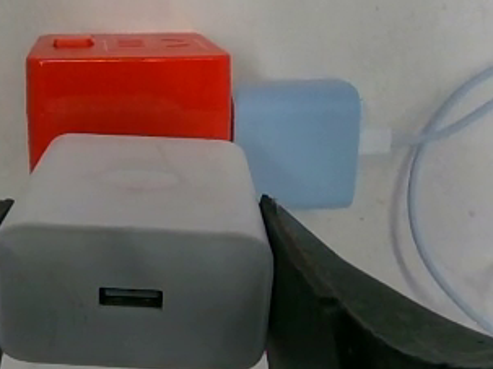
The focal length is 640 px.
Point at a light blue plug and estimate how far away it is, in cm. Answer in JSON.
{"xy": [298, 127], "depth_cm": 20.0}
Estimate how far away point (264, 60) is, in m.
0.242
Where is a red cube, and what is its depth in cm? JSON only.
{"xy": [91, 83], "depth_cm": 17.9}
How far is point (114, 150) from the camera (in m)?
0.156
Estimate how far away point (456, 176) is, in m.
0.264
